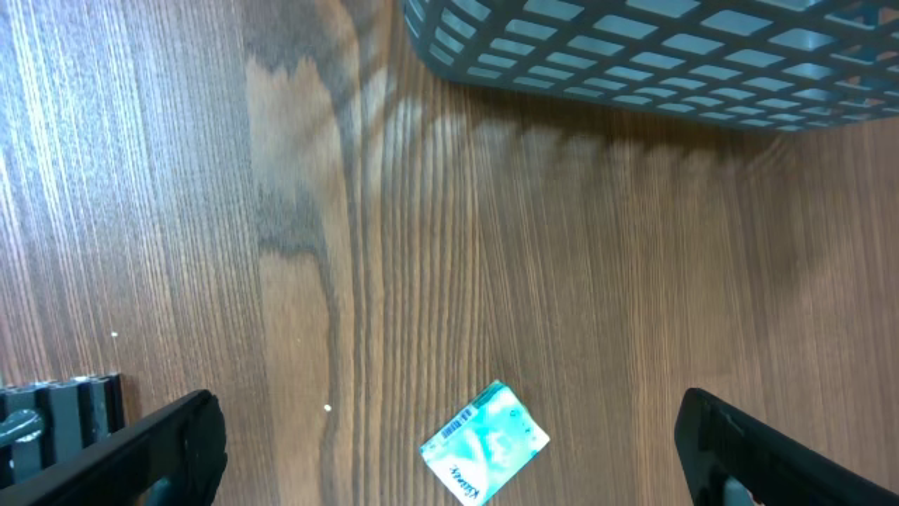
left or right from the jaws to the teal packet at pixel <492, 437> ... right
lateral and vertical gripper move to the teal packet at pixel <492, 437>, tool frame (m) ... 0.029 right, 0.174 down
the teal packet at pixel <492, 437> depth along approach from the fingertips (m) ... 0.151
